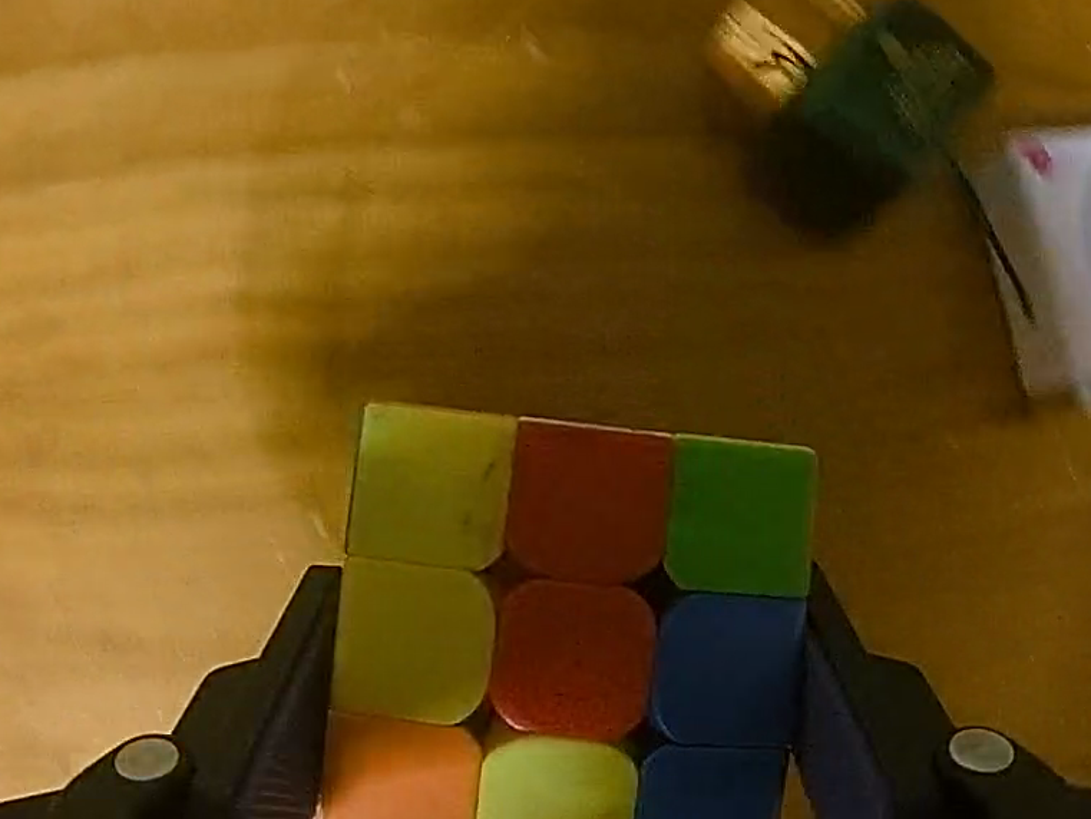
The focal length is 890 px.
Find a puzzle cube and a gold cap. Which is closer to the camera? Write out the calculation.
Puzzle cube: at (571, 644), depth: about 9.4 cm
Gold cap: at (777, 40), depth: about 14.1 cm
Comparison: 9.4 < 14.1
Closer to the camera: puzzle cube
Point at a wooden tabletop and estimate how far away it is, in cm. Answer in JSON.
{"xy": [9, 290], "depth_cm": 15.1}
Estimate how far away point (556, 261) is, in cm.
16.2
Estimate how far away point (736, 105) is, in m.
0.17
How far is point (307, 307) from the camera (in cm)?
15.6
